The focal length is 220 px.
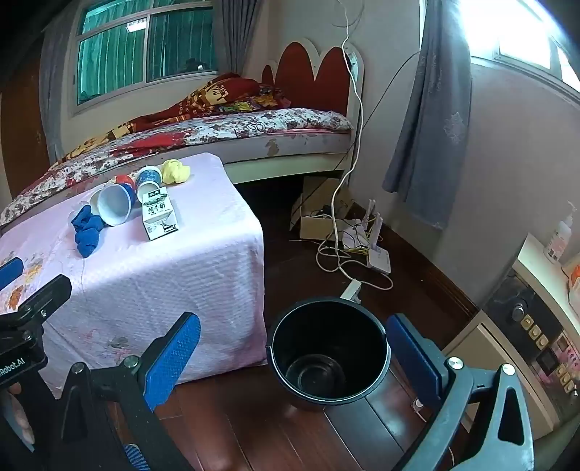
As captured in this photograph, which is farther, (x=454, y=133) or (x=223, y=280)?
(x=454, y=133)

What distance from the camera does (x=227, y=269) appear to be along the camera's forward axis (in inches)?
13.82

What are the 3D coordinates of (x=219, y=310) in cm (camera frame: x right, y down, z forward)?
(-13.6, 11.5, 39.6)

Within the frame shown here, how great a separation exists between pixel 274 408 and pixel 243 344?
0.206 metres

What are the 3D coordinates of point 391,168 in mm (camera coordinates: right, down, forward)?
(366, -301, 723)

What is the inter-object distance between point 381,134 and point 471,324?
2.928ft

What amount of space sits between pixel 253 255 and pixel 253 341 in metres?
0.255

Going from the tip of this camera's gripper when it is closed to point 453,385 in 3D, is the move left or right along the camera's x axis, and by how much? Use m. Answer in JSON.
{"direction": "right", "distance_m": 0.054}

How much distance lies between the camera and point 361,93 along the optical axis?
2.881 feet

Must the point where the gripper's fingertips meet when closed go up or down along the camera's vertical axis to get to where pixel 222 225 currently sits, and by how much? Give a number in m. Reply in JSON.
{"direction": "up", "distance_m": 0.074}

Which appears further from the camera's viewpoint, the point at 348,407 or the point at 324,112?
the point at 324,112

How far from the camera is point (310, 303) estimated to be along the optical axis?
47.3cm

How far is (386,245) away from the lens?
1.038m

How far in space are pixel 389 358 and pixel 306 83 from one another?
153.2 centimetres

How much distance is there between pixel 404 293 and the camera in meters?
0.808

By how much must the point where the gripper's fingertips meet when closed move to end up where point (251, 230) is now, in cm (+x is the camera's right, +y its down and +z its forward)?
(-6.4, -6.7, 21.1)

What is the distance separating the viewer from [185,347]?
3.53 inches

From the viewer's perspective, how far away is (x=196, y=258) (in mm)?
313

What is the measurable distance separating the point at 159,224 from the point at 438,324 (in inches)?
36.10

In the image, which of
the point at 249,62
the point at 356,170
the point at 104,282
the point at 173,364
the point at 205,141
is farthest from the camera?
the point at 249,62

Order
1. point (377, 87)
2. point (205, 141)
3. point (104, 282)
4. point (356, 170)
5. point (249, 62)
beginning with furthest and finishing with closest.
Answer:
point (249, 62), point (356, 170), point (377, 87), point (205, 141), point (104, 282)

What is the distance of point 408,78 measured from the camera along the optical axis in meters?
0.630

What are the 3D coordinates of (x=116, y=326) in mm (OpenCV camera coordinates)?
(-324, 141, 300)

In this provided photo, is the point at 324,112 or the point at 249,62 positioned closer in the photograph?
the point at 324,112

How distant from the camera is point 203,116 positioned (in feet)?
4.192

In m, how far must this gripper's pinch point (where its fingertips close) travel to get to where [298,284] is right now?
0.718

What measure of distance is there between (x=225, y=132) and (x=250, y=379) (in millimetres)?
860
